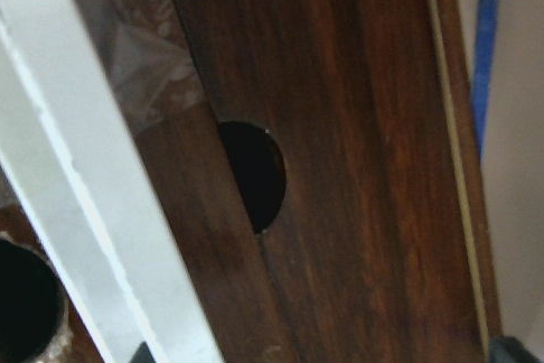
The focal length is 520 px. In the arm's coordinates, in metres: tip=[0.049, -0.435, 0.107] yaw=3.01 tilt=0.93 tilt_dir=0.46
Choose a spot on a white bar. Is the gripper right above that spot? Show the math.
White bar: pixel (5, 21)
Going straight down, the gripper lands at: (328, 342)
Offset right in the picture ≈ -0.041 m
Offset up in the picture ≈ 0.097 m
Picture right, in the arm's axes = (cos(yaw), sin(yaw)) = (cos(3.01), sin(3.01)) = (-0.991, 0.131)
Picture up, in the arm's axes = (-sin(yaw), cos(yaw)) = (-0.131, -0.991)
Move = offset right * picture right + offset up * picture up = -0.041 * (-0.991, 0.131) + 0.097 * (-0.131, -0.991) = (0.028, -0.101) m
Goal = tip + move = (0.049, -0.435) + (0.028, -0.101) = (0.077, -0.536) m
Length of the move = sqrt(0.028^2 + (-0.101)^2) = 0.105 m
Lined up (within 0.02 m)? 0.105 >= 0.02, so no
